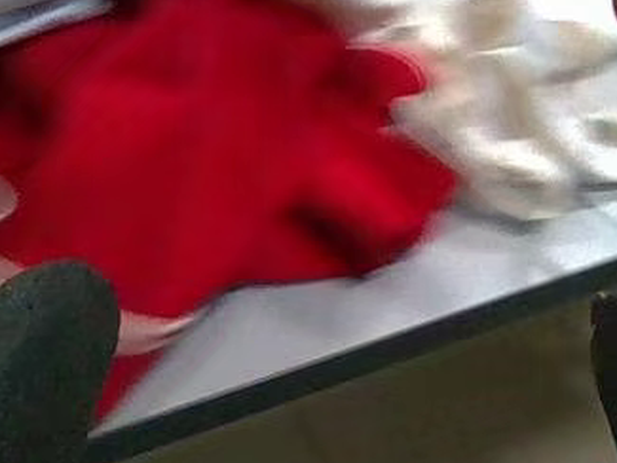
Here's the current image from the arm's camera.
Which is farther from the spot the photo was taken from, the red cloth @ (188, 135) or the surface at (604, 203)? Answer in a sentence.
In this photo, of the red cloth @ (188, 135) and the surface at (604, 203), the more distant one is the surface at (604, 203).
